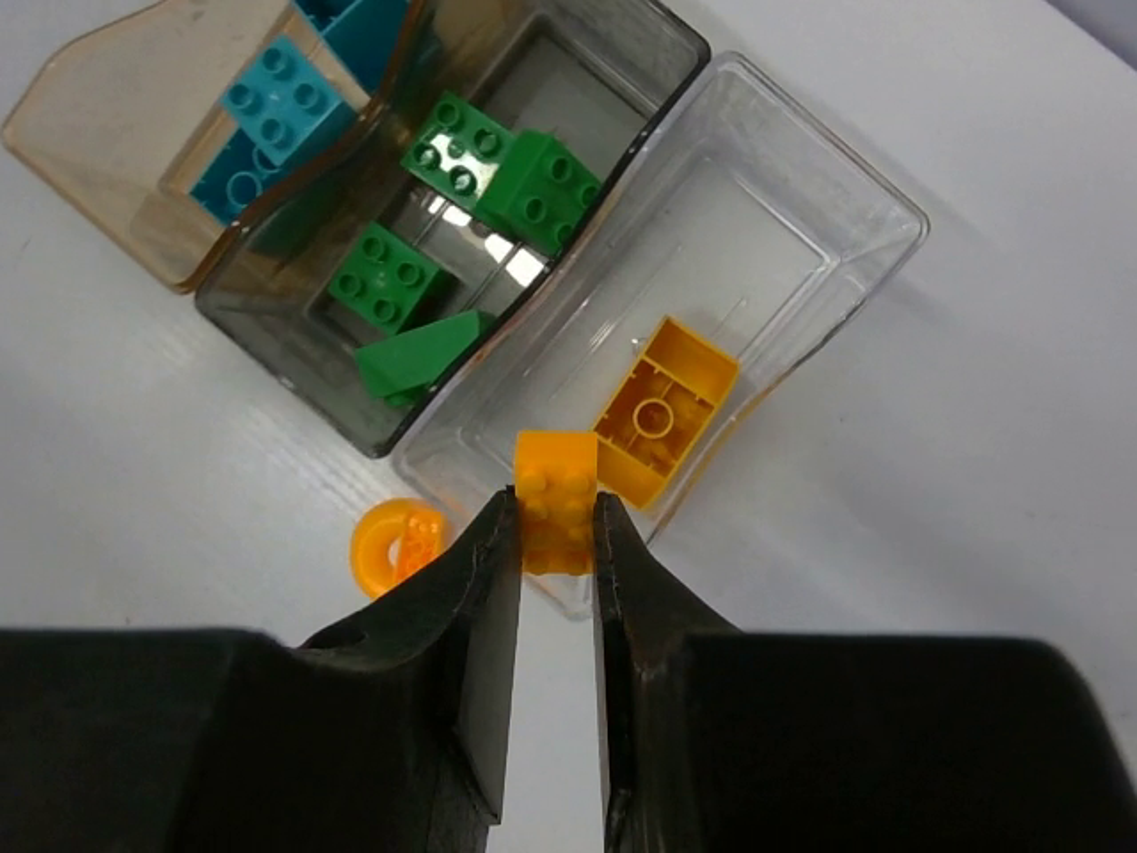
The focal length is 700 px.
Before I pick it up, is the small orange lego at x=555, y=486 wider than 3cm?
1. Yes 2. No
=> 2
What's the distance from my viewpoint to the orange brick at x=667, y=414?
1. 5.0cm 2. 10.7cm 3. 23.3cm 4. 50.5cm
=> 3
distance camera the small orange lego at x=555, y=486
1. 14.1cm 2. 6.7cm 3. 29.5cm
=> 1
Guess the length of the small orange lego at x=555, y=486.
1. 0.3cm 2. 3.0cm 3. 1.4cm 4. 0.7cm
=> 2
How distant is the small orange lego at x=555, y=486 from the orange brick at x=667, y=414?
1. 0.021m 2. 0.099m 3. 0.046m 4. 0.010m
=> 2
